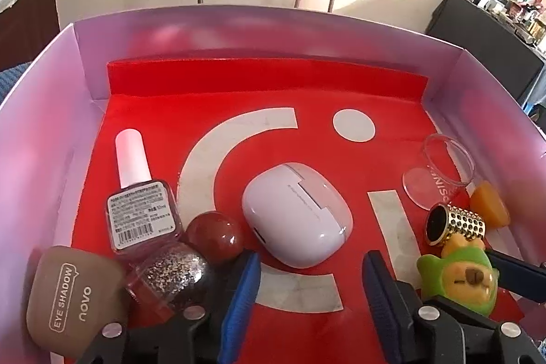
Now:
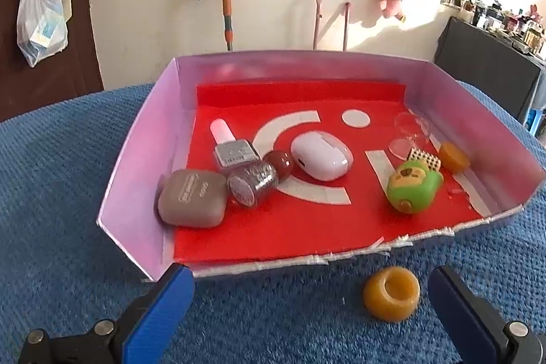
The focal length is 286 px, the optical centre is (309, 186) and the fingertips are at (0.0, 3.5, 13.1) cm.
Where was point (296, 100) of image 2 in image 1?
[264, 87]
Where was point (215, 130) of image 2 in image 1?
[121, 152]
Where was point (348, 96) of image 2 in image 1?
[343, 87]
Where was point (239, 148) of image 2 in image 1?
[147, 204]
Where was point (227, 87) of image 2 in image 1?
[157, 64]
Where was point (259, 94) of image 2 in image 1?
[207, 76]
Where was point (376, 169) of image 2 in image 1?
[385, 231]
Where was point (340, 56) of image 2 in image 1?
[333, 22]
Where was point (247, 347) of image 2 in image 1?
out of view
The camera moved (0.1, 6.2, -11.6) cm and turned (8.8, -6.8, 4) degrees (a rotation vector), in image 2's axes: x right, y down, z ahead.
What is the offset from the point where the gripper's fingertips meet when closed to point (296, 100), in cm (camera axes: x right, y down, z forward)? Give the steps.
Match in image 1: (264, 87)
Lens distortion: small
Without the rotation = (264, 87) rotated by (-8.8, 6.8, -4) degrees = (294, 137)
Shift in y = 137 - 100 = 37 px
Pixels from centre = 137 - 186 = -49 px
Depth = (focal length × move down - pixels from centre × move ahead) / shift = (286 × 6.2 - (-49) × (-11.6)) / 37 = (1773.2 - 568.4) / 37 = 1204.8 / 37 = 32.6 cm
Right of the camera ≈ -1.5 cm
Down from the camera ≈ -10.2 cm
From the fingertips = (right, down, depth) - fingertips = (-1.5, -10.2, 32.6) - (0.0, 3.5, 13.1) = (-1.5, -13.7, 19.5) cm
Between the fingers? no
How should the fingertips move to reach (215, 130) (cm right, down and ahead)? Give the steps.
Match in image 1: (121, 152)
Lens distortion: large, but it has little effect on this depth
Without the rotation = (121, 152) rotated by (-8.8, 6.8, -4) degrees = (166, 208)
Shift in y = 208 - 130 = 78 px
Pixels from centre = 208 - 186 = 22 px
Depth = (focal length × move down - pixels from centre × move ahead) / shift = (286 × 6.2 - 22 × (-11.6)) / 78 = (1773.2 - (-255.2)) / 78 = 2028.4 / 78 = 26.0 cm
Right of the camera ≈ -9.0 cm
Down from the camera ≈ -5.4 cm
From the fingertips = (right, down, depth) - fingertips = (-9.0, -5.4, 26.0) - (0.0, 3.5, 13.1) = (-9.0, -8.9, 12.9) cm
Between the fingers? no
